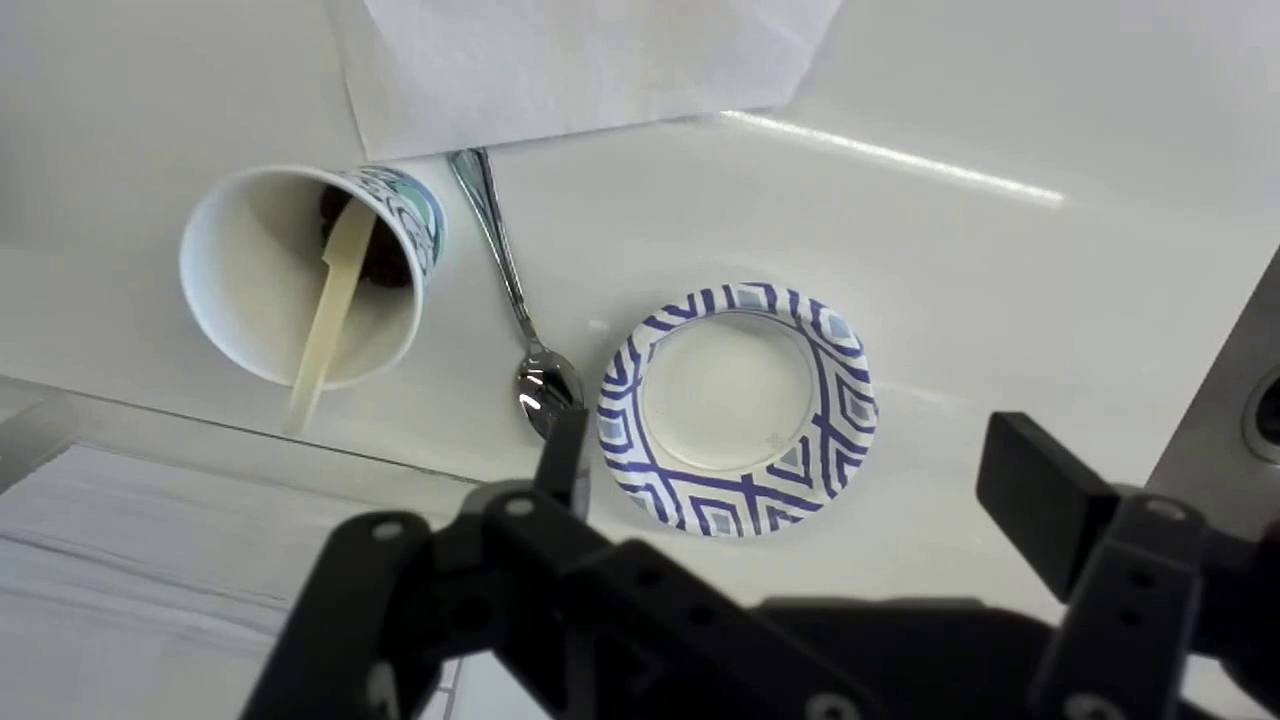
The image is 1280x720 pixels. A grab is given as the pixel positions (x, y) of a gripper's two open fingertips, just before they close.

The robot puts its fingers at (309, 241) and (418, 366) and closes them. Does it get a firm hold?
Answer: Yes

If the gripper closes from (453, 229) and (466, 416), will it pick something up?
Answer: No

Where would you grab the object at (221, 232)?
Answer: [[279, 397], [393, 396]]

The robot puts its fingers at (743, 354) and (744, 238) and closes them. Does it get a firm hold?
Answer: Yes

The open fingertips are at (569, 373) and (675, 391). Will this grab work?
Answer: Yes

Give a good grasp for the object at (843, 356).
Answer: [[724, 541], [746, 441]]

